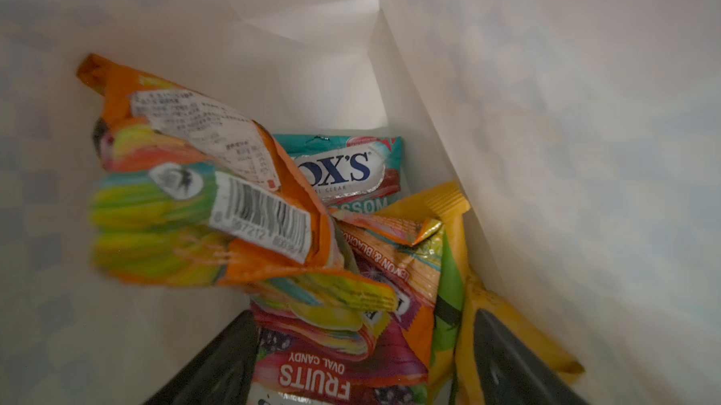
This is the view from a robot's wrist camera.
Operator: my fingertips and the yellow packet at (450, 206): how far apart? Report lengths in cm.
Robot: It measures 7.9 centimetres.
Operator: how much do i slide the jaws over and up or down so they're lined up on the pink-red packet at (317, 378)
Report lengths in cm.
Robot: Adjust 2.8 centimetres left and 9.0 centimetres down.
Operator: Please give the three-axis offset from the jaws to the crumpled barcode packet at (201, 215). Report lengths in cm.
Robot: 4.0 centimetres left, 4.9 centimetres up and 0.7 centimetres back to get there.
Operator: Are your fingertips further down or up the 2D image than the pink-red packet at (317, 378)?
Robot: The fingertips are further up in the 2D image.
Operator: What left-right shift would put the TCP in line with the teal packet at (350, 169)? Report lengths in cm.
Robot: Roughly 0.9 centimetres left for the teal packet at (350, 169).
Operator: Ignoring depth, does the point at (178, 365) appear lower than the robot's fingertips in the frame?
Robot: Yes.
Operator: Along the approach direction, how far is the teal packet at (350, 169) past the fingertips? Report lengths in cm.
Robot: Estimated 10.9 centimetres.
